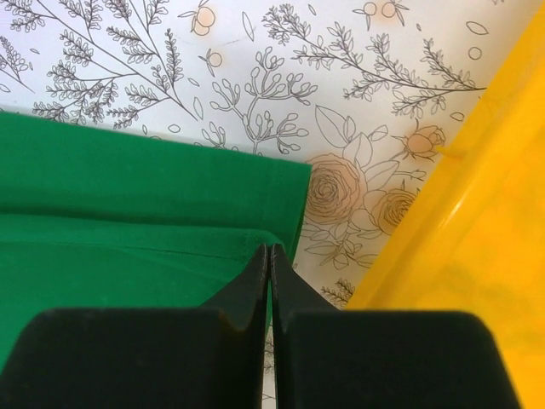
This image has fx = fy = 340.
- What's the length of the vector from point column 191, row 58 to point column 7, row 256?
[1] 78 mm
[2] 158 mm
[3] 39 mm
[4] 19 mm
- 2
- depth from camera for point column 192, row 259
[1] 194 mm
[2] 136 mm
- 1
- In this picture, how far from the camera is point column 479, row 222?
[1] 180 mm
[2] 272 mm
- 1
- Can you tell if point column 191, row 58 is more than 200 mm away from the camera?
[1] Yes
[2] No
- 2
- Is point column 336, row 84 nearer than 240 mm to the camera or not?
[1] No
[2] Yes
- 2
